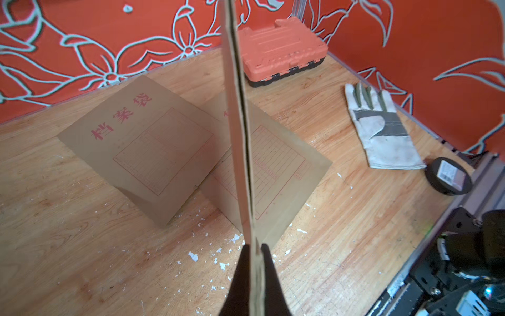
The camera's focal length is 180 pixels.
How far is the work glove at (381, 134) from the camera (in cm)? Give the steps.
True size ≈ 24.6 cm
Edges: (356, 84), (399, 169)
Apparent size = √((399 - 356)² + (169 - 84)²) = 95 px
Depth = focal length · true size / apparent size = 180 · 24.6 / 95 = 46.6 cm
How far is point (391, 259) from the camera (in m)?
0.325
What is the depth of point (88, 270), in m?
0.289
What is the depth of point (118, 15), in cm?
42.2
